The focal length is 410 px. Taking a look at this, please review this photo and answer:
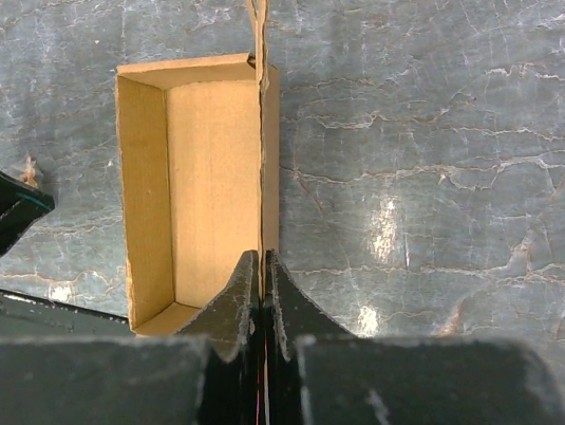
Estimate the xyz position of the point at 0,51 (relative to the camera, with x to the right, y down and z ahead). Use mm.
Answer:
(-236, -135, 333)

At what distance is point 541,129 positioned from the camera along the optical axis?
282mm

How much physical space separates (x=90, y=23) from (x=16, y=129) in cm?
10.9

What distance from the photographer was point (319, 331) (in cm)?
8.1

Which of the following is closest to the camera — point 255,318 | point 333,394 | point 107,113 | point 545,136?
point 333,394

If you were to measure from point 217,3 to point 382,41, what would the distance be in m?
0.125

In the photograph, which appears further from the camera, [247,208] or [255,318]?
[247,208]

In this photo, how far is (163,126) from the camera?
294 mm

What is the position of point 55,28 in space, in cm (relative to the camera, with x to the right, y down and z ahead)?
(-18.4, -14.9, 32.4)

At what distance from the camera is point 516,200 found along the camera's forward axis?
28.8 cm

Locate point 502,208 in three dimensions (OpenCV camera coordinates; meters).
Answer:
(0.152, -0.003, 0.289)

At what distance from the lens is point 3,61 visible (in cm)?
33.3

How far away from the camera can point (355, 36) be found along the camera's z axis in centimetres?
29.3

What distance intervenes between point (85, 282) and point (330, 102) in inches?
9.71

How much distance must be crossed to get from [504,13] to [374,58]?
0.290ft

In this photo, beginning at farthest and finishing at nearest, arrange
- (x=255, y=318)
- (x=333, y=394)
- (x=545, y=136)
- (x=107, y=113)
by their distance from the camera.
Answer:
(x=107, y=113) → (x=545, y=136) → (x=255, y=318) → (x=333, y=394)

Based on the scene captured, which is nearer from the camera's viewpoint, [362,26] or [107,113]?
[362,26]

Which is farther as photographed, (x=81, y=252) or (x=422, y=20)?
(x=81, y=252)

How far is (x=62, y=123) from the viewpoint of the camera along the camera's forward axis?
330 mm

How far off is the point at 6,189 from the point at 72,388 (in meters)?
0.304

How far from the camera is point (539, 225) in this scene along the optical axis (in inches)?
11.30

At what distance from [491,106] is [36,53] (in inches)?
13.87

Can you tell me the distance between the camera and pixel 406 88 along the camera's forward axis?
0.956 ft
